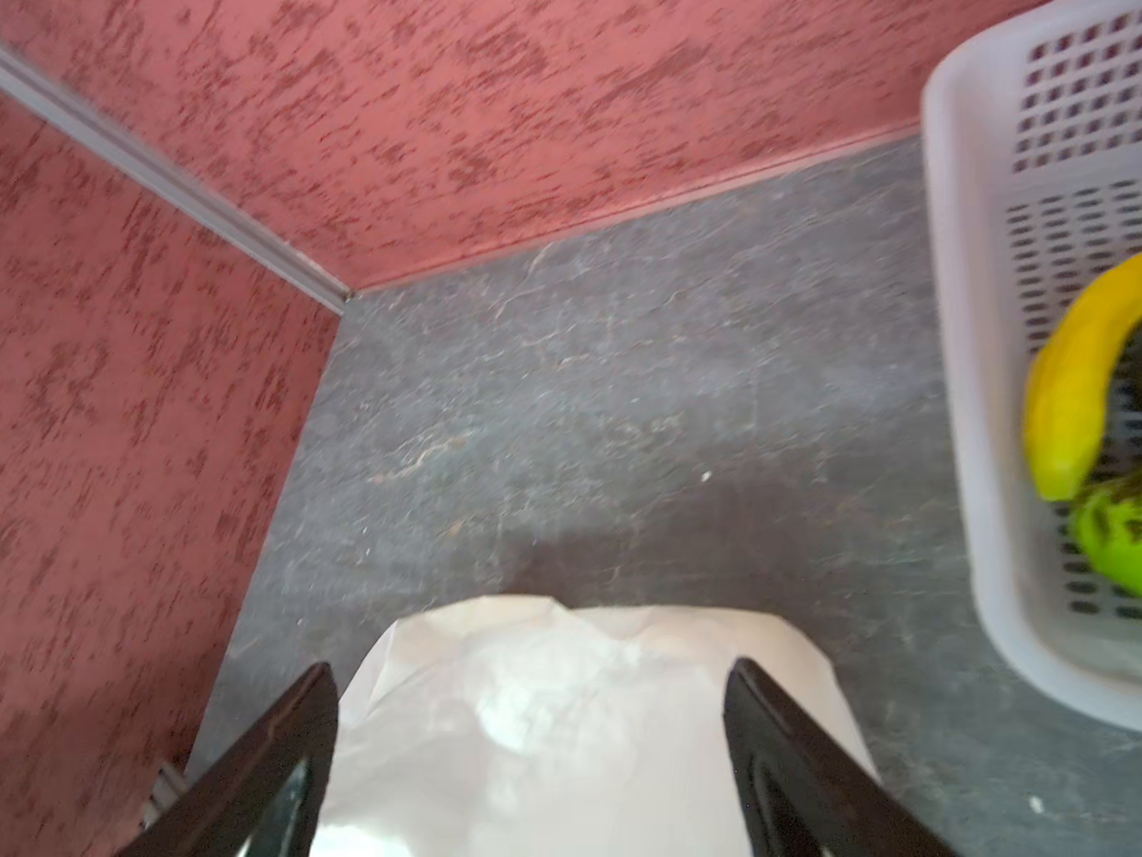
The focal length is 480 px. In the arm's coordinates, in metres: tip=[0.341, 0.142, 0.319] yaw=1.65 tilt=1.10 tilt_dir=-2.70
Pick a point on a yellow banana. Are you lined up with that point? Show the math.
Yellow banana: pixel (1071, 370)
Where the gripper would land if lowered straight down: (788, 701)
Error right in the picture: about 0.187 m
Error up in the picture: about 0.146 m
Picture right, in the arm's axes = (cos(yaw), sin(yaw)) = (cos(1.65), sin(1.65)) = (-0.079, 0.997)
Picture up, in the arm's axes = (-sin(yaw), cos(yaw)) = (-0.997, -0.079)
Move = error right * picture right + error up * picture up = 0.187 * (-0.079, 0.997) + 0.146 * (-0.997, -0.079) = (-0.160, 0.175) m
Goal = tip + move = (0.341, 0.142) + (-0.160, 0.175) = (0.181, 0.317) m
Length of the move = sqrt((-0.160)^2 + 0.175^2) = 0.237 m
Lined up (within 0.02 m)? 0.237 >= 0.02, so no
